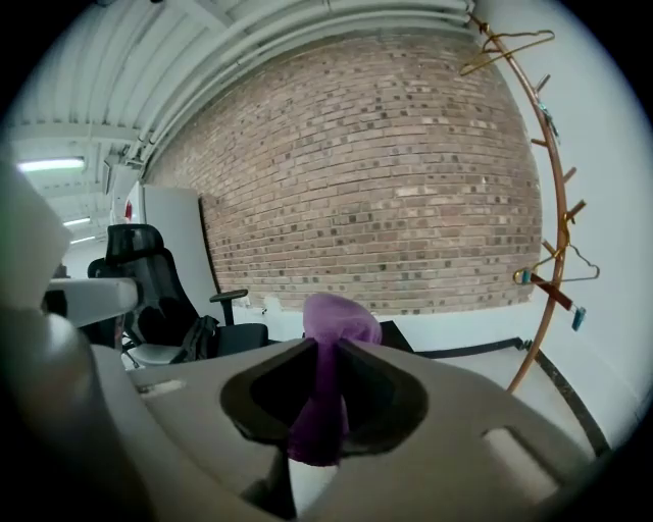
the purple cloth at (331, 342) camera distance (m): 0.109
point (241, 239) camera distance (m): 1.089
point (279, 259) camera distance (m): 1.035
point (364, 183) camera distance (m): 0.770
